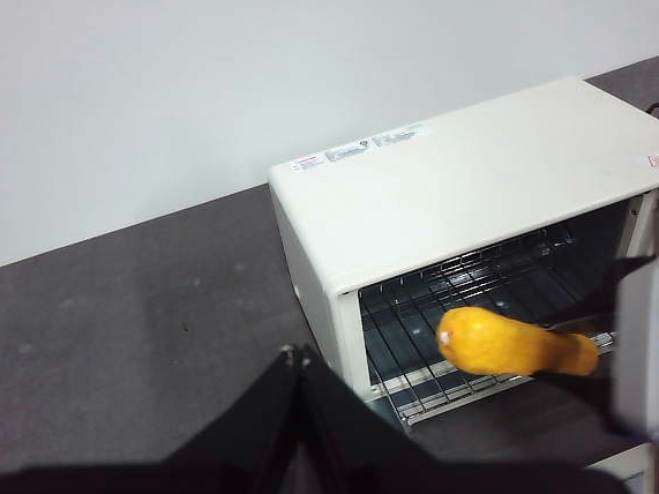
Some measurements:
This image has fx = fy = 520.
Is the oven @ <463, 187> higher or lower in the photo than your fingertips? higher
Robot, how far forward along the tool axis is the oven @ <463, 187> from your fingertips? around 34.1 cm
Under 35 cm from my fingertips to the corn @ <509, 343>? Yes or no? yes
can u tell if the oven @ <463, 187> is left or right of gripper right
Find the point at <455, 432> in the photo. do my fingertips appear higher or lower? higher
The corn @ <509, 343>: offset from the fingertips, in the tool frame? right 11.4 cm, down 7.4 cm and forward 14.8 cm
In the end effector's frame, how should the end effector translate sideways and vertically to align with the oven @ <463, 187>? right 14.1 cm and down 3.1 cm
